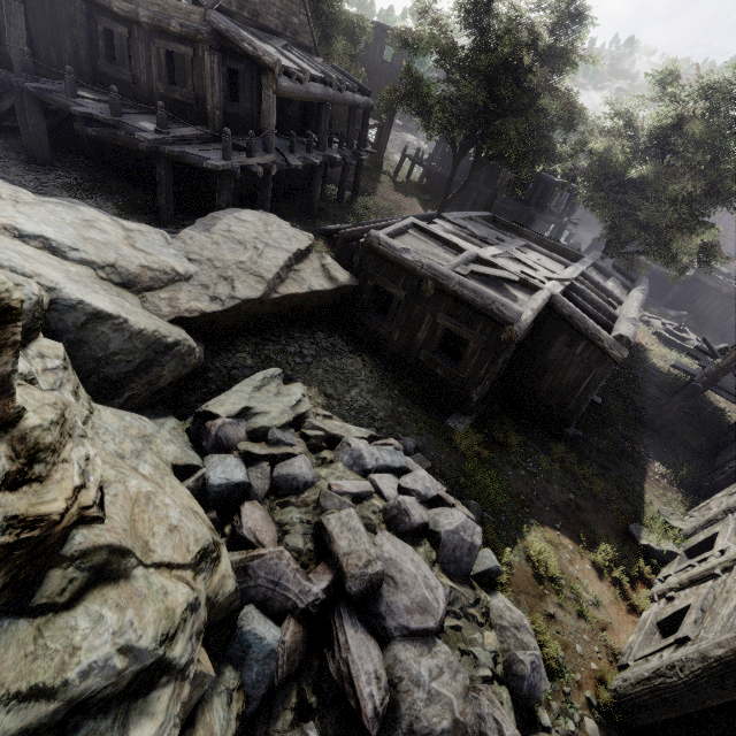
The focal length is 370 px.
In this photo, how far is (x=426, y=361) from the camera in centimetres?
978

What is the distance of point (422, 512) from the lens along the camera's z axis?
595cm

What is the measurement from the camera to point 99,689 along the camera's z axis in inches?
83.6

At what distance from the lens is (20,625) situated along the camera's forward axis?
206cm

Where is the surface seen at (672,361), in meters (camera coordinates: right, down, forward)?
(16.22, -0.34, 19.62)

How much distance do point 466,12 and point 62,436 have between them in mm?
26234

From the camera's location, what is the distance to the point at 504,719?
418 cm

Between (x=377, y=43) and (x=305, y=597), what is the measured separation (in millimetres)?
37755

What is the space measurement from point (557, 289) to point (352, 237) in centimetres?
663

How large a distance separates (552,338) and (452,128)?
53.4 ft

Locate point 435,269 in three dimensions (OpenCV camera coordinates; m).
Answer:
(1.63, -2.39, 8.93)

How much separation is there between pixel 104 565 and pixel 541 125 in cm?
2440

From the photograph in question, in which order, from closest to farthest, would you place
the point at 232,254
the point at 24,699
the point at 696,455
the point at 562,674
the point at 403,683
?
the point at 24,699, the point at 403,683, the point at 562,674, the point at 232,254, the point at 696,455

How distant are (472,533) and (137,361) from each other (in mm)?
5898

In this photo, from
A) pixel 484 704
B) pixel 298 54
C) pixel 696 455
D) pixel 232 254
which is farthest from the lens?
pixel 298 54

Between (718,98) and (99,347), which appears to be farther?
(718,98)

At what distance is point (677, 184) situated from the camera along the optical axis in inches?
573

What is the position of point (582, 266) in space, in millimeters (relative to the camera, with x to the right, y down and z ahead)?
(7736, -3671, 13273)

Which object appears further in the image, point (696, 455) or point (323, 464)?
point (696, 455)

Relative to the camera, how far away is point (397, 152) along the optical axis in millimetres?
57656

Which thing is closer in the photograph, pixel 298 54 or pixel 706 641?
pixel 706 641

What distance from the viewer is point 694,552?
786 centimetres

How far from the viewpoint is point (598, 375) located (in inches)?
379
